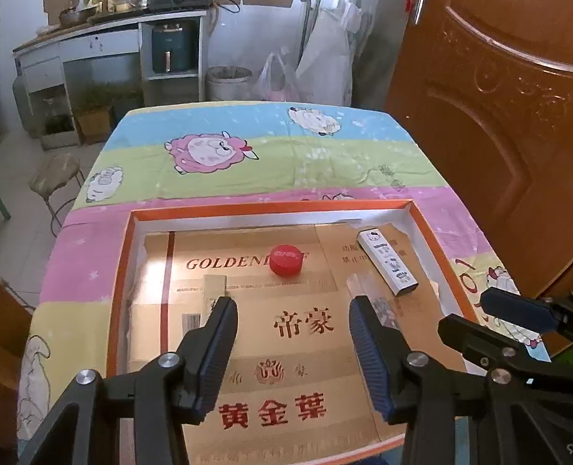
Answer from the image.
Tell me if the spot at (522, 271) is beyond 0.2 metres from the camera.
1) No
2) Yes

2)

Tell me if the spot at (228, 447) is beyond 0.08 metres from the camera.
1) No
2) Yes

2)

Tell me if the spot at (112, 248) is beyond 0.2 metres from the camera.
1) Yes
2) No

1)

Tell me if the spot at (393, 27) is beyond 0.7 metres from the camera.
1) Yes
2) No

1)

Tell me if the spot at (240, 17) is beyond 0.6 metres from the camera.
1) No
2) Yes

2)

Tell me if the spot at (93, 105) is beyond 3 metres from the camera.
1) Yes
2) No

2)

